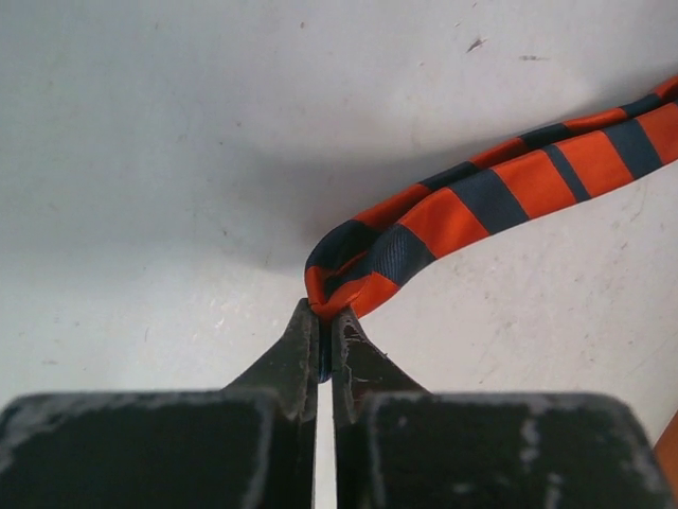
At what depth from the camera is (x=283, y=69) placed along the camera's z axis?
14.7cm

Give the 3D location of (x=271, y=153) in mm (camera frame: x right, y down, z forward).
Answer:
(-23, -34, 155)

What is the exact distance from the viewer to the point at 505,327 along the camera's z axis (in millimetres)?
253

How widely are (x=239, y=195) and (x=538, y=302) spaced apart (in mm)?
187

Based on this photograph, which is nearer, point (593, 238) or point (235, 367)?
point (235, 367)

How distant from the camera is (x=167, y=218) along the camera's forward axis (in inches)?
5.77

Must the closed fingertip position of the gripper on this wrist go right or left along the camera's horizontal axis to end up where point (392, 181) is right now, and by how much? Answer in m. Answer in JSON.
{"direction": "right", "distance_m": 0.025}

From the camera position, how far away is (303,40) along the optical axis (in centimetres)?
14.7

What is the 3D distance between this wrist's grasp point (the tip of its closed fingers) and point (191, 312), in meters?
0.051

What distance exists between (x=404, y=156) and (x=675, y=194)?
0.705 feet

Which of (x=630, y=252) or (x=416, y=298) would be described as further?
(x=630, y=252)

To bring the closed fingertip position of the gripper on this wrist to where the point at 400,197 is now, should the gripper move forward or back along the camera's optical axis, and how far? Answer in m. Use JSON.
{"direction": "forward", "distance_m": 0.032}

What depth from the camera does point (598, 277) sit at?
0.279 metres

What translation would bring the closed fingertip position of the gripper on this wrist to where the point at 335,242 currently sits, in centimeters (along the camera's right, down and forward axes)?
(0.2, -2.2, 1.3)

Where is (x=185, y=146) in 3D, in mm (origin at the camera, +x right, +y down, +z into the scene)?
(-48, -34, 141)

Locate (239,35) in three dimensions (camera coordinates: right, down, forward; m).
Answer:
(-0.030, -0.066, 0.137)

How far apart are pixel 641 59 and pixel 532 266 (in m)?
0.115

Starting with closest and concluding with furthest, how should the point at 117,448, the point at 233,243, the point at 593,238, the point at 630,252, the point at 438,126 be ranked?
the point at 117,448 < the point at 233,243 < the point at 438,126 < the point at 593,238 < the point at 630,252

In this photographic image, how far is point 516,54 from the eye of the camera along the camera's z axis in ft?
0.619

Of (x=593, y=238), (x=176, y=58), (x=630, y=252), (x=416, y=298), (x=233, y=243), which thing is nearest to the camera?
(x=176, y=58)

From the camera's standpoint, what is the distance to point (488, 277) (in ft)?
0.759

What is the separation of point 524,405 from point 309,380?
0.180 feet

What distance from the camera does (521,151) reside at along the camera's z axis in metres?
0.207

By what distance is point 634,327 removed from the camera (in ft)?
1.064

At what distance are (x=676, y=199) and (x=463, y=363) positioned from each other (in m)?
0.181

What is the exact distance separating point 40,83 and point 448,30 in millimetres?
136
